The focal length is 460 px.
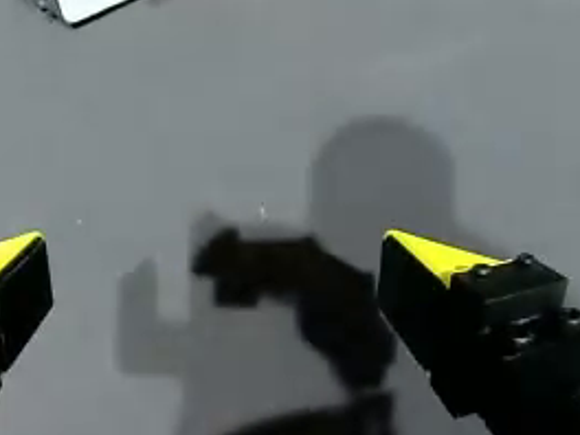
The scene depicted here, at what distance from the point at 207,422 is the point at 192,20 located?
223 millimetres

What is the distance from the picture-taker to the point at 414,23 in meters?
0.236

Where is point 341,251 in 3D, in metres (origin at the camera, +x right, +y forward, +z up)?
(0.026, 0.234, -0.018)

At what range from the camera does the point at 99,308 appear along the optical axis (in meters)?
0.235

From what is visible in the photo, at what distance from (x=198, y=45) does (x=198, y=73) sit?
0.66 inches

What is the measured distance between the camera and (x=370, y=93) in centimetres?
23.6

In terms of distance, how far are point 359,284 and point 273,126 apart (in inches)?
3.63

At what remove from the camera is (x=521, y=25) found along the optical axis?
0.234 metres

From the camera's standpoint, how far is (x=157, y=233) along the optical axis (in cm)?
23.6

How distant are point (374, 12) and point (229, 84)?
0.296 feet

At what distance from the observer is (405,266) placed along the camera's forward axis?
108 millimetres

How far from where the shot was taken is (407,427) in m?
0.230

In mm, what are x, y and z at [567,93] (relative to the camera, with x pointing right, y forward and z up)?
(165, 232, 58)

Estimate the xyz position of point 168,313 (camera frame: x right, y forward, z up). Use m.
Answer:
(-0.060, 0.234, -0.052)

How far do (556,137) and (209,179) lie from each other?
7.63 inches

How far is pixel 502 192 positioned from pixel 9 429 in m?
0.313

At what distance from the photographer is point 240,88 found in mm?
237

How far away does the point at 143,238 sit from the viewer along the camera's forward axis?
0.236m
